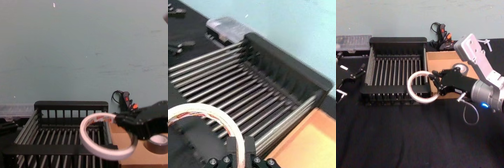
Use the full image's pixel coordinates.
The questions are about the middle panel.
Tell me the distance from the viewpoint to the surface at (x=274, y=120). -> About 38.4 centimeters.
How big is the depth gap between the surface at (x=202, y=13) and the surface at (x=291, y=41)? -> Depth difference is 21.4 centimeters.
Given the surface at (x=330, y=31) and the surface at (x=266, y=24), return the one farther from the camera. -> That's the surface at (x=266, y=24).
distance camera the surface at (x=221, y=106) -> It's about 37.7 centimeters away.
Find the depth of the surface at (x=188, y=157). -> Maybe 30.5 centimeters.
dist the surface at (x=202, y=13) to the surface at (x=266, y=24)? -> roughly 30.4 centimeters
